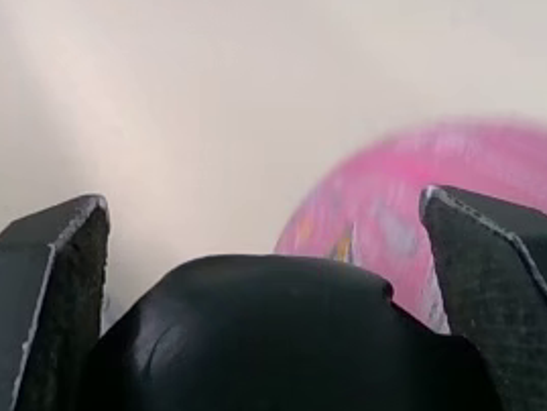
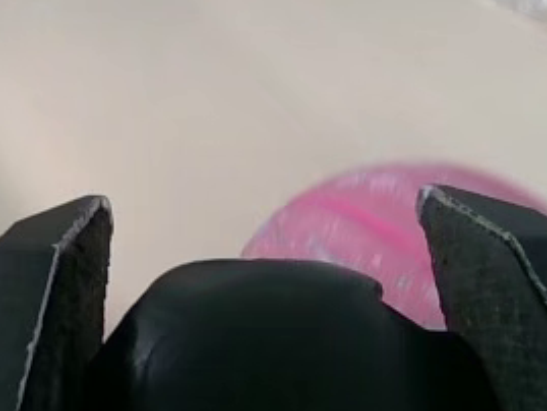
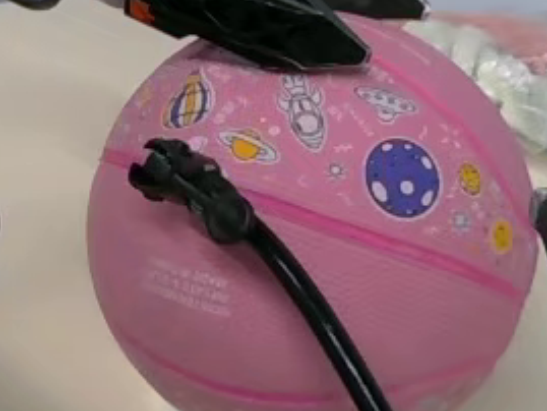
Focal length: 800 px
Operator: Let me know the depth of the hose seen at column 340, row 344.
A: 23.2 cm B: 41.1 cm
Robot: A
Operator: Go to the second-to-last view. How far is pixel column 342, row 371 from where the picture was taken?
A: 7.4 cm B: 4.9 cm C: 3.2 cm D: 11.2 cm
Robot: A
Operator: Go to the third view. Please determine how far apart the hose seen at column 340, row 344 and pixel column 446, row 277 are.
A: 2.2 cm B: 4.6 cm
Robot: B
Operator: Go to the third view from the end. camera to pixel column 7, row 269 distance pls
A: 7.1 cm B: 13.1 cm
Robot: A
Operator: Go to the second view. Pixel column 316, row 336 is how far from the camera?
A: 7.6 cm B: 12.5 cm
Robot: A
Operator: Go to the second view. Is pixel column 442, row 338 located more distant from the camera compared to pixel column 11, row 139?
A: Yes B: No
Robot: B
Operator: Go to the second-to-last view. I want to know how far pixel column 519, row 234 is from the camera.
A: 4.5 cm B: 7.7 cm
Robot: B
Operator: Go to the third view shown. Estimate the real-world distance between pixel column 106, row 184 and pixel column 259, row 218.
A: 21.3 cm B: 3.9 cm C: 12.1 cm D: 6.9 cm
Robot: D
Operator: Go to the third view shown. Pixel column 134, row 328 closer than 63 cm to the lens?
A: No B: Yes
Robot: B
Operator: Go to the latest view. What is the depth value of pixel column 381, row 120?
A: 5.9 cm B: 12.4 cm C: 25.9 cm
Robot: C
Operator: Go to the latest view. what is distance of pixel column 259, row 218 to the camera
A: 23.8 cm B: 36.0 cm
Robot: A
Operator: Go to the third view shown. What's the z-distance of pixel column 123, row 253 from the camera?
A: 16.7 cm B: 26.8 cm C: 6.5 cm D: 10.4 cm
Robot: B
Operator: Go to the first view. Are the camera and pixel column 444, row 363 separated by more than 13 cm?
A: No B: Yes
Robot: A
